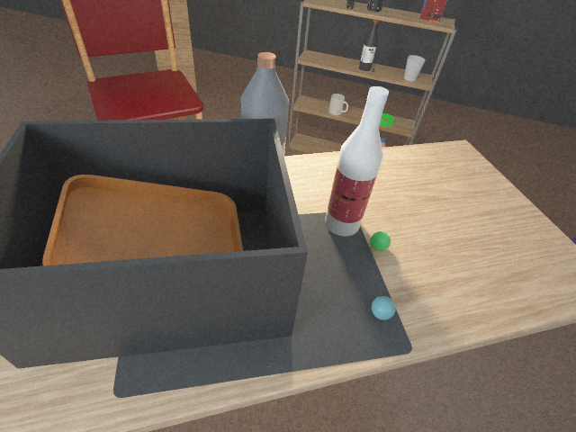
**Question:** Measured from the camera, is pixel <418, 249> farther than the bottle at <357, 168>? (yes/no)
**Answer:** Yes

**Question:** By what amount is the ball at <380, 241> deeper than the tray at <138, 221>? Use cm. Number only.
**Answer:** 11.7

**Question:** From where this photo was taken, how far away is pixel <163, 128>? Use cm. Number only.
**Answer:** 58.4

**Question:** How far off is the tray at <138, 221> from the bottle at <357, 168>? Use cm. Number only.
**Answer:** 37.7

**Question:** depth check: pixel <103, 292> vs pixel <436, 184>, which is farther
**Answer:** pixel <436, 184>

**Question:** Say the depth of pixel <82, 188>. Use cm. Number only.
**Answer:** 56.5

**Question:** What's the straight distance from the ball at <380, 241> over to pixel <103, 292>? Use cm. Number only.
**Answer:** 48.3

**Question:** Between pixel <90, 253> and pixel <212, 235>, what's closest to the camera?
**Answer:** pixel <90, 253>

